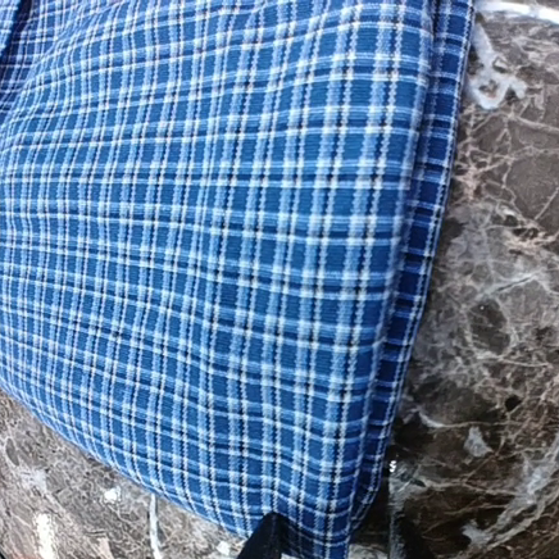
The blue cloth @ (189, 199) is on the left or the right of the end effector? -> Going by the photo, left.
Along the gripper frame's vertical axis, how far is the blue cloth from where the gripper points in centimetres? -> Should be 7.0cm up.
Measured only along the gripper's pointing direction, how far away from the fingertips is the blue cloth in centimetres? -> Approximately 2.9cm.
